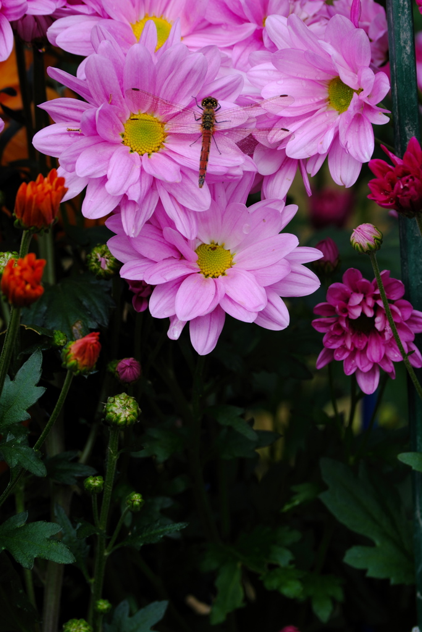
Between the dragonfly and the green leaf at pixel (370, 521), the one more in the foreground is the dragonfly.
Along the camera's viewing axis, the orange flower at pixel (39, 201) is 320 millimeters out.
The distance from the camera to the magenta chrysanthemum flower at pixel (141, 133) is 366 millimeters.
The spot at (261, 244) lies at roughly 371 millimeters from the camera.
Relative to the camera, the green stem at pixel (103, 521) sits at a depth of 372 millimeters.
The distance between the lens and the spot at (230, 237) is 381 millimeters.
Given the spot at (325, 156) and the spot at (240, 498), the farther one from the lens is the spot at (240, 498).
